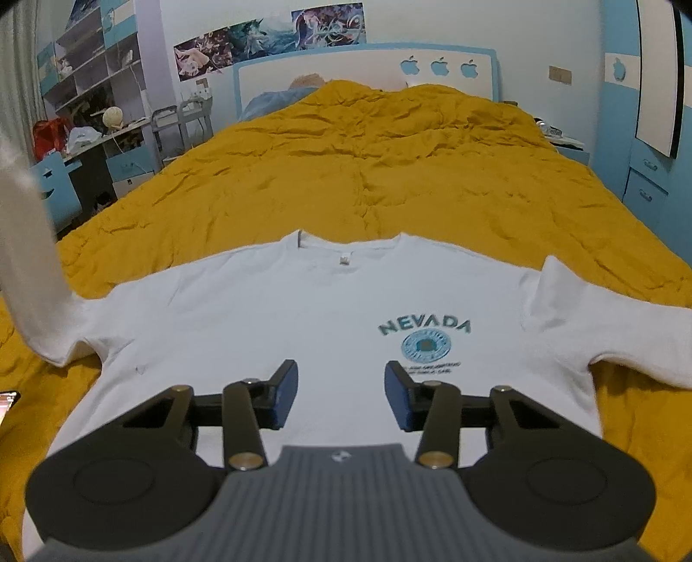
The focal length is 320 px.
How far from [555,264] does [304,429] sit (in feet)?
1.136

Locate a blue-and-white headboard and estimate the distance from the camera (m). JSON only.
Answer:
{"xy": [368, 69], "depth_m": 1.530}

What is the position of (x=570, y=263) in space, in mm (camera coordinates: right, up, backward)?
(332, 41, -384)

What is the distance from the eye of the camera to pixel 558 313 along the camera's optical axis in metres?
0.302

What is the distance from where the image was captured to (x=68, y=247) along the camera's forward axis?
603mm

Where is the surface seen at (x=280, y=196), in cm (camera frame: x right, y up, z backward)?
(-13.7, 21.5, -69.4)

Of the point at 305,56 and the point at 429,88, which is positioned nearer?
the point at 429,88

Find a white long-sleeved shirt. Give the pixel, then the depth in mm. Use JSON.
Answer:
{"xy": [303, 311], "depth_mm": 365}

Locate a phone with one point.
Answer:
(7, 404)

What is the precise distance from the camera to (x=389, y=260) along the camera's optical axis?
434 millimetres

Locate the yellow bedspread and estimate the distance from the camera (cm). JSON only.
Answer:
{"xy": [368, 164], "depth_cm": 79.6}

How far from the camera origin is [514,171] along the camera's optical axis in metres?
0.715

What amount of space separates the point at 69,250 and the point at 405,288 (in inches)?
30.87

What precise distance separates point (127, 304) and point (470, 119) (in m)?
1.320

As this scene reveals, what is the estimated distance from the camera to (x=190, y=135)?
1767 millimetres

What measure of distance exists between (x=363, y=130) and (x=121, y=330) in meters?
1.166

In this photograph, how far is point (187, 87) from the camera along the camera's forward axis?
1.745 metres

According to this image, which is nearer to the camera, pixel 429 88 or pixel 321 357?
pixel 321 357

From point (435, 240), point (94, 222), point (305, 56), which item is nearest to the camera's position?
point (435, 240)

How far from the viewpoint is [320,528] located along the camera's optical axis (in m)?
0.041

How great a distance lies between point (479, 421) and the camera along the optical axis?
0.084 metres
